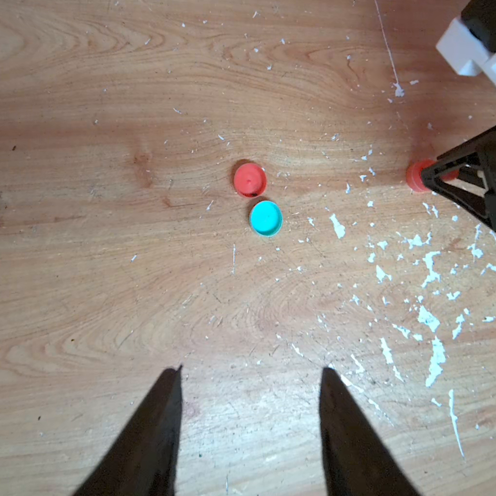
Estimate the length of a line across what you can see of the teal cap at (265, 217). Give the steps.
Physical size: about 2.7 cm
Edges: (254, 206), (279, 231)
Apparent size = sqrt((279 - 254)^2 + (231 - 206)^2) = 35 px
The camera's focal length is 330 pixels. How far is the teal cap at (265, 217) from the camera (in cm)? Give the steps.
Distance from the camera = focal length * physical size / apparent size = 330 * 2.7 / 35 = 25.5 cm
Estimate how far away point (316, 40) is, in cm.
29.8
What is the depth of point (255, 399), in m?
0.244
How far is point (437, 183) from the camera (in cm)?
26.6
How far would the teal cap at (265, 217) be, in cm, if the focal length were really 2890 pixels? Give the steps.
Distance from the camera = focal length * physical size / apparent size = 2890 * 2.7 / 35 = 222.9 cm
